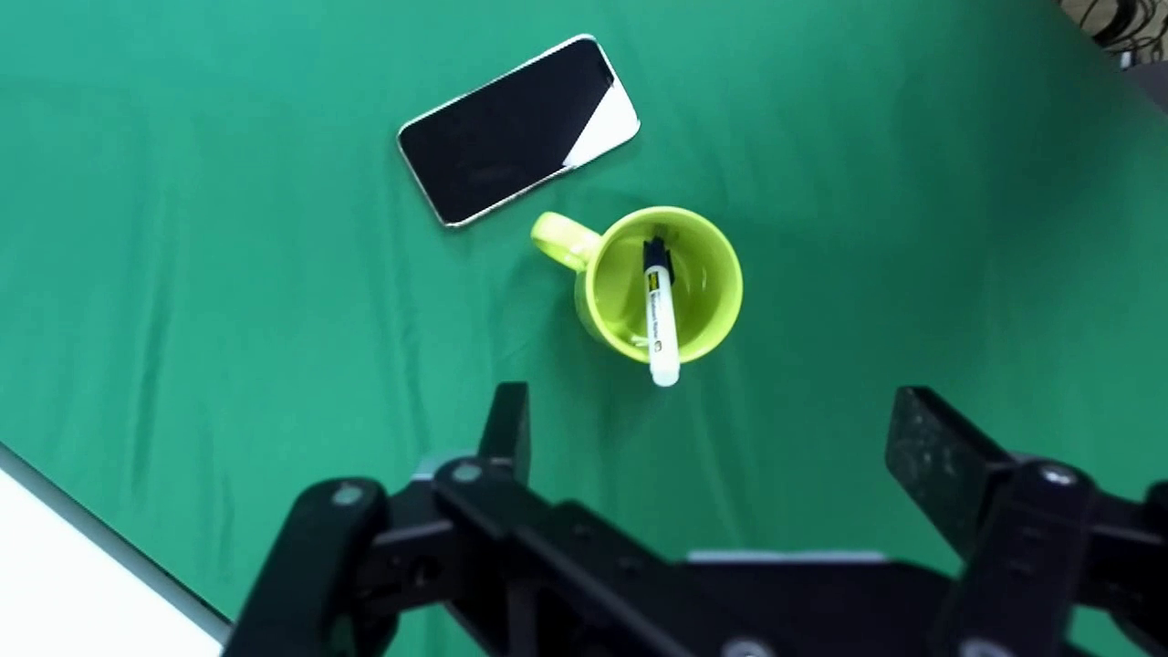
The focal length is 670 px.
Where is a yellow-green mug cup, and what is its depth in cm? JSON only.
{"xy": [708, 282], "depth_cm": 40.7}
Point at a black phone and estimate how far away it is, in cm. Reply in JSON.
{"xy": [503, 127], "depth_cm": 43.5}
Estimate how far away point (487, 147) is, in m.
0.434
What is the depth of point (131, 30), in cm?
41.4
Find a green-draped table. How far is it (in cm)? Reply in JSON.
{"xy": [229, 318], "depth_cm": 42.4}
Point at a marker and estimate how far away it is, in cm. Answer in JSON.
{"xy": [662, 318], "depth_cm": 36.3}
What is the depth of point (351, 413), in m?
0.433
